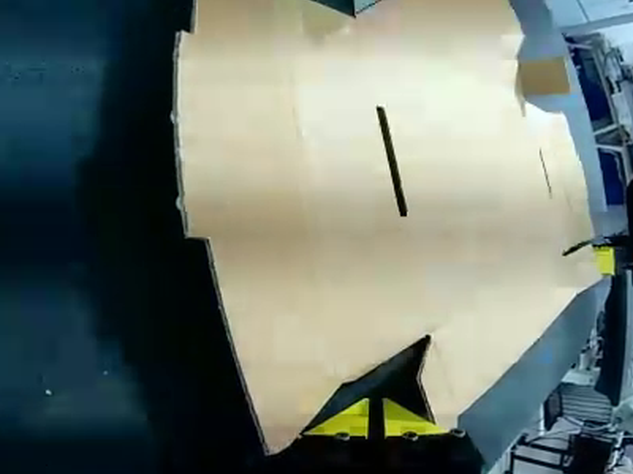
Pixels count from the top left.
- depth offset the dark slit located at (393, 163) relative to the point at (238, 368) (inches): 1.6
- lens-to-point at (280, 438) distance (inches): 3.2
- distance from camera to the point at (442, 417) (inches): 4.6
